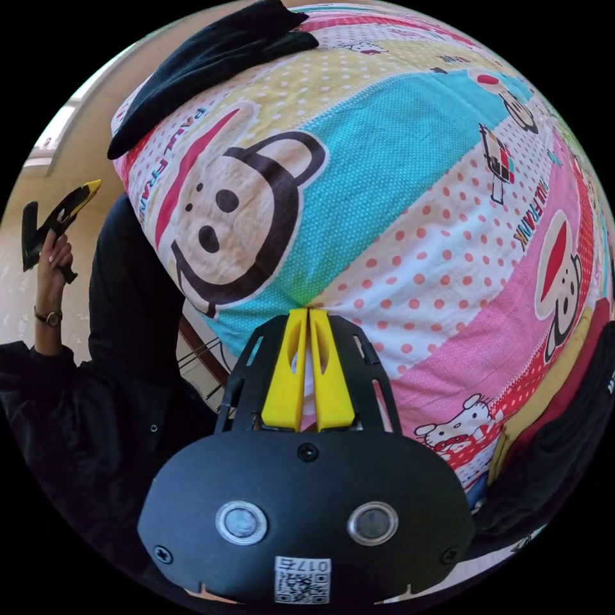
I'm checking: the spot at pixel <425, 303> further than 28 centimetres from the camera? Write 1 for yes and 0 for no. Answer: 0
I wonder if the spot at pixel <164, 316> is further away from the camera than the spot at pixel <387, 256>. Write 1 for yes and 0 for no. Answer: 1
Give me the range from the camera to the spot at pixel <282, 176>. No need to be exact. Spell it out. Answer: eleven centimetres
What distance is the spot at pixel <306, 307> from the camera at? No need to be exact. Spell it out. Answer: fourteen centimetres
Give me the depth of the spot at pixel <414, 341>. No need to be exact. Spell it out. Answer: thirteen centimetres
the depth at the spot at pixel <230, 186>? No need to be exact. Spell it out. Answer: twelve centimetres
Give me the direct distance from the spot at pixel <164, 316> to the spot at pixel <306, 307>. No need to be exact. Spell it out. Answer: thirty-one centimetres
